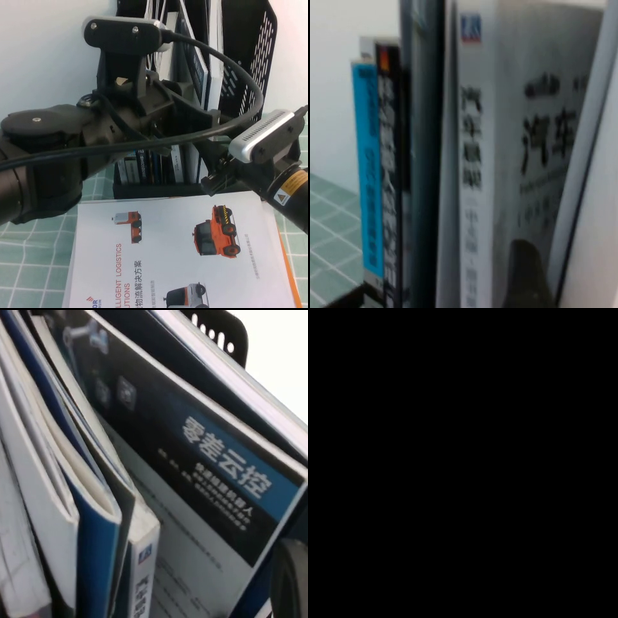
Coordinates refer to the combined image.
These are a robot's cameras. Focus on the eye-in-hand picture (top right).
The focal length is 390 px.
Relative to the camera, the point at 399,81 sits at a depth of 16.8 cm.
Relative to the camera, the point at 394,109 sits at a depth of 17.5 cm.
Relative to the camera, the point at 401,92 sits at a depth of 16.9 cm.
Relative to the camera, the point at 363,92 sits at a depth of 19.4 cm.
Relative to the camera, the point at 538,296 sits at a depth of 8.1 cm.
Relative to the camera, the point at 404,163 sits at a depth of 17.9 cm.
